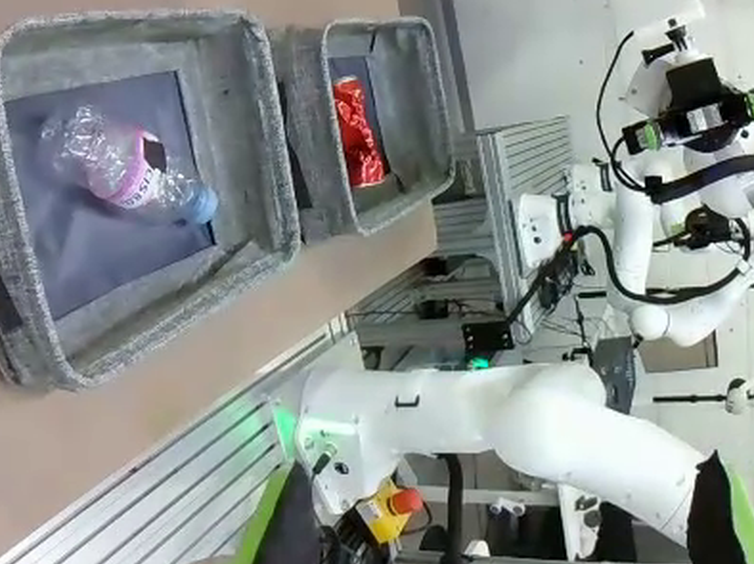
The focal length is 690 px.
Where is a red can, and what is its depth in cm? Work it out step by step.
Position in the image: (362, 129)
Opposite edges: (349, 77), (370, 183)
Span in pixels = √((370 - 349)² + (183 - 77)²) = 108 px
True span ≈ 12.3 cm
Distance from the camera = focal length × true span / span in pixels = 690 × 12.3 / 108 = 78.6 cm
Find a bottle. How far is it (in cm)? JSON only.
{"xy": [123, 167], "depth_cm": 43.1}
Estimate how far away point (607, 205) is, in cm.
202.5
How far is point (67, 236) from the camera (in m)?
0.435
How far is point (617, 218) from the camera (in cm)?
187.7
